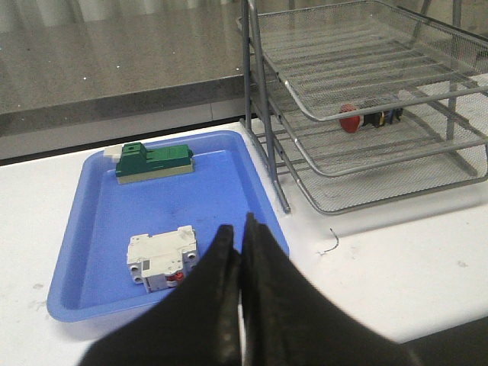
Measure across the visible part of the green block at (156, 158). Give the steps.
Actual span: about 11.7 cm
Edges: (117, 164), (192, 153)
Span in pixels = sqrt((192 - 117)^2 + (164 - 153)^2) = 76 px
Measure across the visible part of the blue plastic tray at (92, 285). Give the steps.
Actual span: about 25.9 cm
Edges: (62, 243), (264, 193)
Span in pixels = sqrt((264 - 62)^2 + (243 - 193)^2) = 208 px
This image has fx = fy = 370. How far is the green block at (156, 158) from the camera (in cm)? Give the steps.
Depth = focal length * actual span / span in pixels = 370 * 11.7 / 76 = 57.0 cm
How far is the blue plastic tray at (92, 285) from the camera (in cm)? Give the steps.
Depth = focal length * actual span / span in pixels = 370 * 25.9 / 208 = 46.1 cm
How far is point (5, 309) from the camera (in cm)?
42.0
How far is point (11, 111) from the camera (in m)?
0.641
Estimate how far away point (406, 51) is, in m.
0.546
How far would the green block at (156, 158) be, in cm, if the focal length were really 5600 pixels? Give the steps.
Depth = focal length * actual span / span in pixels = 5600 * 11.7 / 76 = 862.1 cm
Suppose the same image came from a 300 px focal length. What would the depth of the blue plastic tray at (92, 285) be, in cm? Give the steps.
Depth = focal length * actual span / span in pixels = 300 * 25.9 / 208 = 37.4 cm
